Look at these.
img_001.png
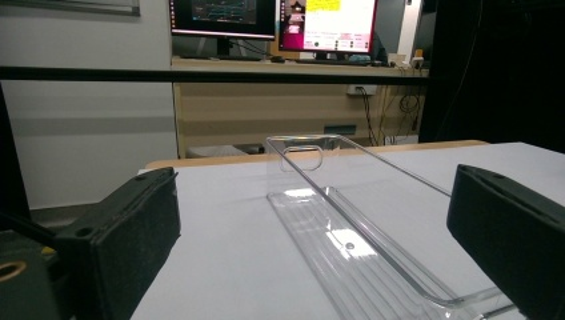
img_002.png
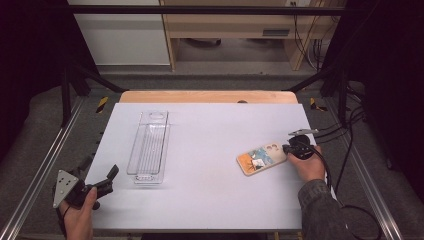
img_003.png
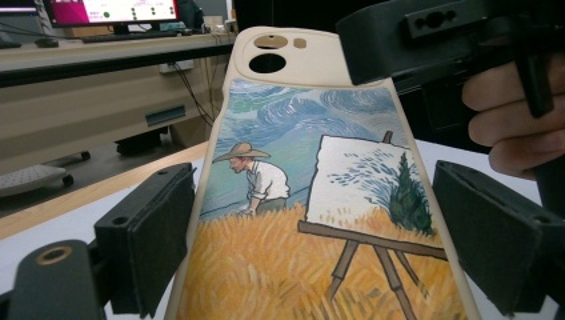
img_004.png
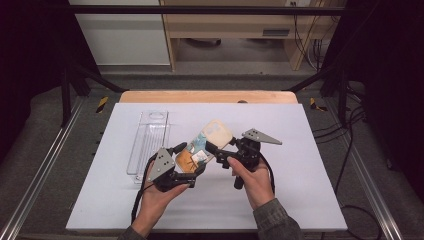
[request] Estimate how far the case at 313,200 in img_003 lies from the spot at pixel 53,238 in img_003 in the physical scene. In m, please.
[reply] Straight line: 0.36m.
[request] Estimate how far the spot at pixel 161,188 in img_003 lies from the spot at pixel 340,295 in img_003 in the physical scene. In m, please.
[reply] Estimated: 0.05m.
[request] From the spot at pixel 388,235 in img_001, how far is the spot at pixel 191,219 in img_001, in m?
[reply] That's roughly 0.21m.
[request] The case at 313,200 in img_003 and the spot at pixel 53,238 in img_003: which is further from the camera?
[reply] The spot at pixel 53,238 in img_003, I'd say.
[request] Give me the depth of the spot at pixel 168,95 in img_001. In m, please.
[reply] It's about 1.32m away.
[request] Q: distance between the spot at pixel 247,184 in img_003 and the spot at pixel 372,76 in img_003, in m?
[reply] Best guess: 0.06m.
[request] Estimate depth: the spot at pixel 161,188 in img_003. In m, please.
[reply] The spot at pixel 161,188 in img_003 sits about 0.07m away.
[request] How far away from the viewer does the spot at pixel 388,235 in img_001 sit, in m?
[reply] The camera is 0.29m from the spot at pixel 388,235 in img_001.
